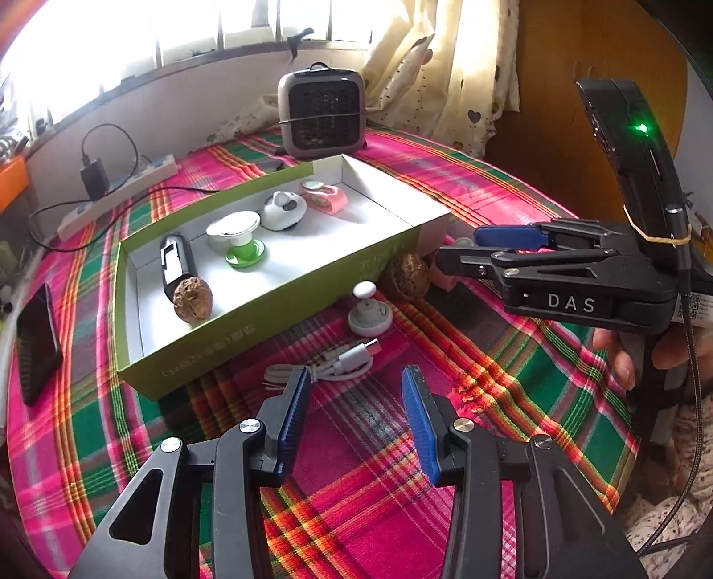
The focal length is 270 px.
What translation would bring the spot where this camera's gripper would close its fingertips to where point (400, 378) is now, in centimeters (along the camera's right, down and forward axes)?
(2.4, 0.6, 1.3)

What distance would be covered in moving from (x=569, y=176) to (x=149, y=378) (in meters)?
1.153

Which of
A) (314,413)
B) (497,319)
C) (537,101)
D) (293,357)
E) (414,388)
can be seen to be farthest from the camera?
(537,101)

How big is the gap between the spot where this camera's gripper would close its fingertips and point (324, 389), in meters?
0.021

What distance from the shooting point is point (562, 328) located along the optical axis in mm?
166

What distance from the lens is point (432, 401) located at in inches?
3.53

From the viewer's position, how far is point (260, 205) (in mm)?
243

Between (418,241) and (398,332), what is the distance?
0.230 feet

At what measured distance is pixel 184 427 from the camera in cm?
11.7

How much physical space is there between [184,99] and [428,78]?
66.1cm

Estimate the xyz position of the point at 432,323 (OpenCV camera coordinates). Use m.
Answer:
(0.048, 0.013, 0.168)

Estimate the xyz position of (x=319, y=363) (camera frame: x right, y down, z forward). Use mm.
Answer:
(-20, 33, 148)

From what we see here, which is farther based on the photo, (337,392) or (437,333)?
(437,333)

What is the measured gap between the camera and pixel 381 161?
346 mm

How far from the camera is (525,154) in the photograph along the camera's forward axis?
0.769m

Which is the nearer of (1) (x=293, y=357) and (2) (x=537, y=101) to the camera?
(1) (x=293, y=357)

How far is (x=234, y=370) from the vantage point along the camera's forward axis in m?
0.142

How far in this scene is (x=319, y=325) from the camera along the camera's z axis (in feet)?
0.543

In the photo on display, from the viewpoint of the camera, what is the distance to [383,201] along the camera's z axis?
25.0cm

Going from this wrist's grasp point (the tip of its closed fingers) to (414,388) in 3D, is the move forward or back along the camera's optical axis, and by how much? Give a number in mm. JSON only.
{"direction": "back", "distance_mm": 31}

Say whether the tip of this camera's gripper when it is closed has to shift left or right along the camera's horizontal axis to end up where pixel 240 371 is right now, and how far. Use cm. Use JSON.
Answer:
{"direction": "left", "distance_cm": 6.5}

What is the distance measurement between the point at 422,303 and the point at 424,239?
5.0 cm

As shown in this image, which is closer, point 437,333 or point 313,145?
point 437,333

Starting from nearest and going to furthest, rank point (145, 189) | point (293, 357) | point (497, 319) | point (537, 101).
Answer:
1. point (293, 357)
2. point (497, 319)
3. point (145, 189)
4. point (537, 101)

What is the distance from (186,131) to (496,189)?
0.593 m

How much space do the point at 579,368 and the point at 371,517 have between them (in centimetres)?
16.5

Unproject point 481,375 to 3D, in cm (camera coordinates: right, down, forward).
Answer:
(7.2, 4.2, 14.5)
